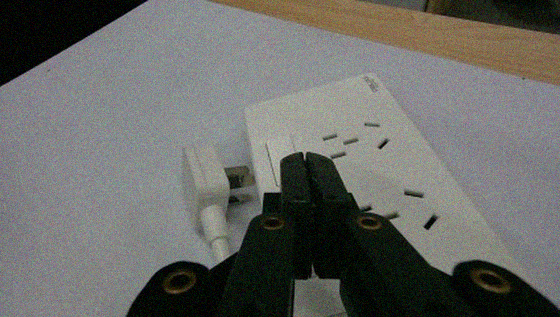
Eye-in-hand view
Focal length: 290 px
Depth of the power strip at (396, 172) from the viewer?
around 13.2 cm
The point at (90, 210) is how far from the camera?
around 17.9 cm
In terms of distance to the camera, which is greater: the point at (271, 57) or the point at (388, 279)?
the point at (271, 57)
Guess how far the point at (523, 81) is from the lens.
around 18.4 cm
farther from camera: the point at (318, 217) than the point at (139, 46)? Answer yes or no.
no
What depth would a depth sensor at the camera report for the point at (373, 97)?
around 16.3 cm
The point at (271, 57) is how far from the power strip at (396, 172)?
around 16.2 cm
